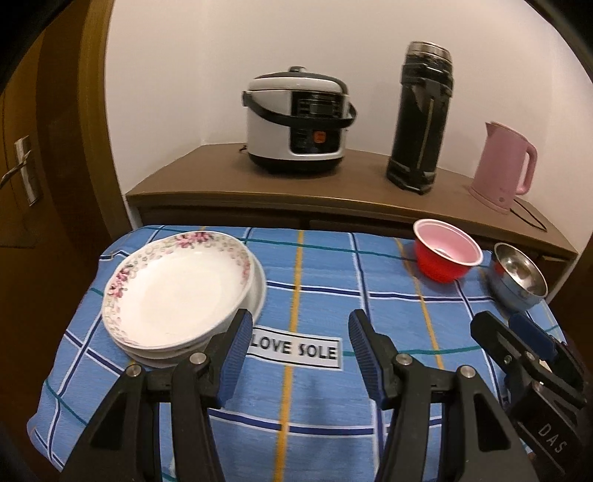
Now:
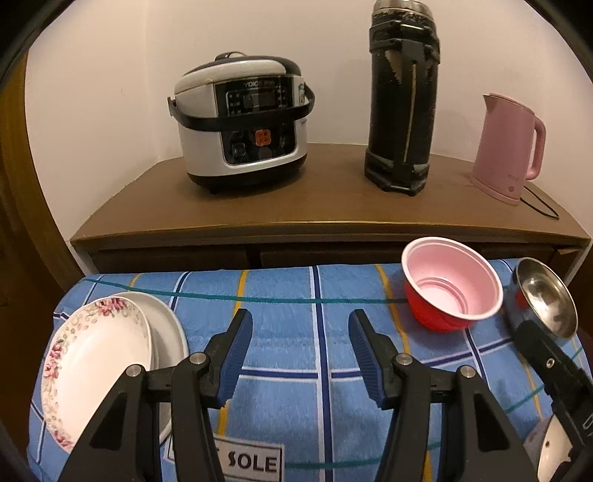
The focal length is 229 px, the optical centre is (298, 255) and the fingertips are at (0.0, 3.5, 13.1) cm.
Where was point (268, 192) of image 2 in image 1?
[314, 179]
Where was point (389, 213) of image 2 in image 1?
[406, 203]
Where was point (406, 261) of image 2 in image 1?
[418, 230]
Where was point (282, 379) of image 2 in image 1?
[336, 294]
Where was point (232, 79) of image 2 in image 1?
[305, 90]
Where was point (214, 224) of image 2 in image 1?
[279, 192]
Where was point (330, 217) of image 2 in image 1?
[366, 199]
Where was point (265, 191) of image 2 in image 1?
[311, 177]
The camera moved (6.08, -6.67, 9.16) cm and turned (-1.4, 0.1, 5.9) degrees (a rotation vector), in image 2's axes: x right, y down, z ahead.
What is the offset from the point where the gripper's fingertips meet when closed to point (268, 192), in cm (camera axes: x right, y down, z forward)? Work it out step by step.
Match in image 1: (314, 179)
Lens distortion: too large to triangulate
Estimated depth ≈ 32.0 cm
Right of the camera ≈ -4.4 cm
Down from the camera ≈ -9.0 cm
From the fingertips = (right, down, depth) − fingertips = (-4.4, -9.0, 32.0) − (0.0, 3.5, 13.1) = (-4.4, -12.5, 18.9) cm
If I closed now, would that point be between the fingertips? no
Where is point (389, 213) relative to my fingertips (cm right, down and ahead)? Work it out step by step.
Match in image 1: (406, 203)
Lens distortion: too large to triangulate
Estimated depth ≈ 27.1 cm
Right of the camera ≈ 11.6 cm
Down from the camera ≈ -5.4 cm
From the fingertips = (right, down, depth) − fingertips = (11.6, -5.4, 27.1) − (0.0, 3.5, 13.1) = (11.6, -8.9, 14.0) cm
If I closed now, would that point be between the fingertips? no
